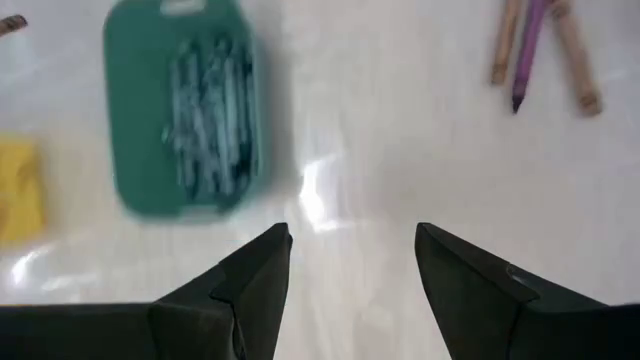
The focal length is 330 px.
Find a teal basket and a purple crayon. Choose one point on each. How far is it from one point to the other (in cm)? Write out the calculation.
Teal basket: at (145, 34), depth ≈ 23.7 cm
Purple crayon: at (527, 61), depth ≈ 21.3 cm
Difference in the image plane ≈ 26.9 cm
Depth difference = 23.7 − 21.3 = 2.4 cm
Distance = √(difference in the image plane² + depth difference²) = √(26.9² + 2.4²) = 27.0 cm
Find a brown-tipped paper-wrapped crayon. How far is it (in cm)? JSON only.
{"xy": [587, 93], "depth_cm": 20.6}
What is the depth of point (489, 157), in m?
0.224
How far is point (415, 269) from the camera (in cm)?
23.4
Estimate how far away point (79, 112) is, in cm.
30.3
